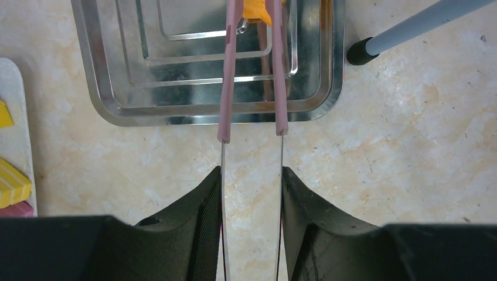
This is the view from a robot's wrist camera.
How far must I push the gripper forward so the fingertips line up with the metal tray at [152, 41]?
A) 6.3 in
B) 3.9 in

A

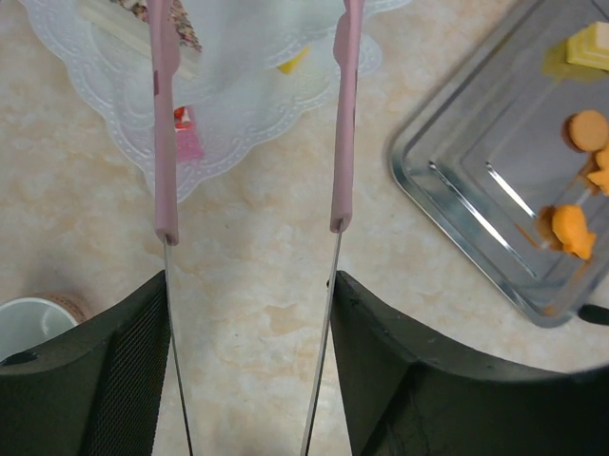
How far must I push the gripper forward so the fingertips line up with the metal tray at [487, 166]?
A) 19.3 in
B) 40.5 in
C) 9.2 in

C

